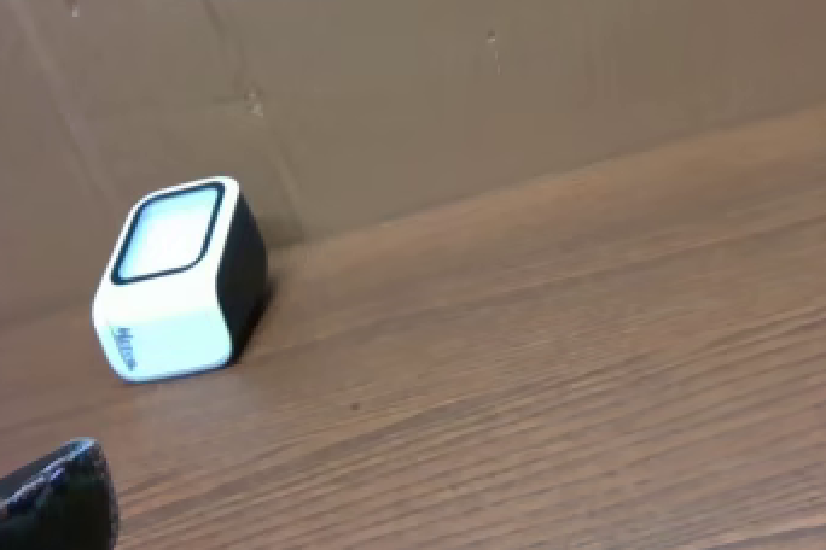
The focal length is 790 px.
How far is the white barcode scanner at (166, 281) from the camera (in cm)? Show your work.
Physical span ≈ 11.3 cm
Opposite edges: (95, 296), (266, 262)
Apparent span = √((266 - 95)² + (296 - 262)²) = 174 px
Depth = focal length · physical span / apparent span = 790 · 11.3 / 174 = 51.3 cm
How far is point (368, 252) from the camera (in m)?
0.60
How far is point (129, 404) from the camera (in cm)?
50.2
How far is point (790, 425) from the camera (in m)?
0.33
